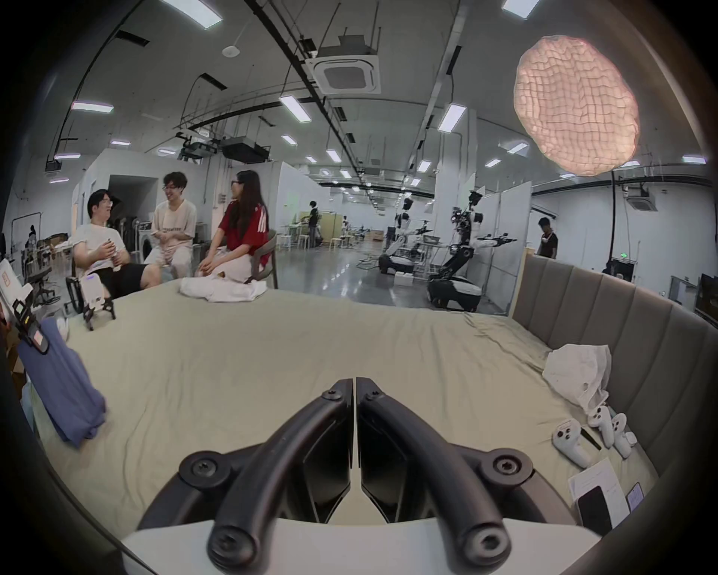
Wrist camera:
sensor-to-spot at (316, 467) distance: 0.2 feet
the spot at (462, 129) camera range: 14.7 feet
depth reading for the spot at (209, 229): 19.4 feet
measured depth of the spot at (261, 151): 18.3 feet
